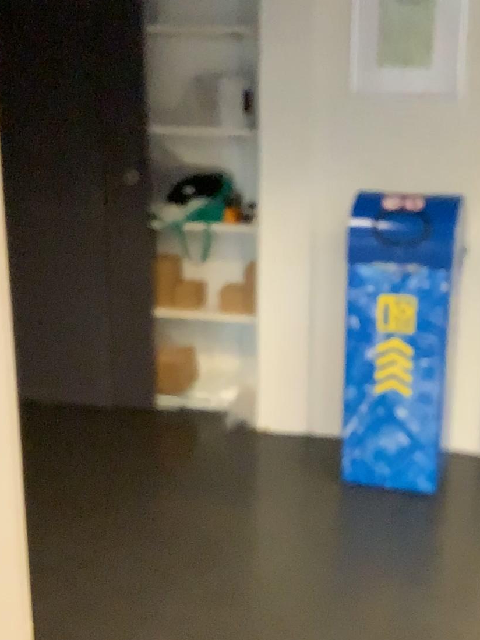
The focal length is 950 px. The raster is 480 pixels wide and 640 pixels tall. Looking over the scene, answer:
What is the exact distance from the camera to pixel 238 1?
13.3ft

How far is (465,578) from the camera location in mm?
2850

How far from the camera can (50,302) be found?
434 cm

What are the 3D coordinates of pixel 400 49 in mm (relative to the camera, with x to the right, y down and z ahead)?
(601, -1013, 3578)

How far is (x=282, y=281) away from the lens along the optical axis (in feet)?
12.9

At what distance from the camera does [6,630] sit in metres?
1.96

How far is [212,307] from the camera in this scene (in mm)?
4328

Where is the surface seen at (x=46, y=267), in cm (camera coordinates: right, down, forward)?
(-86, -23, 430)

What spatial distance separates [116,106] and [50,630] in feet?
7.47

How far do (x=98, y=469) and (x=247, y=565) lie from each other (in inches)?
38.2

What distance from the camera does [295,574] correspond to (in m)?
2.88

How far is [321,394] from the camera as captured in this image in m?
3.99

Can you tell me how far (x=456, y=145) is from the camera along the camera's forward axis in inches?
141

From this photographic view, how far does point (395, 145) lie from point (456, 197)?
0.37m

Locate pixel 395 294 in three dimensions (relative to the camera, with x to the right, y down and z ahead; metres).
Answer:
(0.54, -0.09, 3.28)
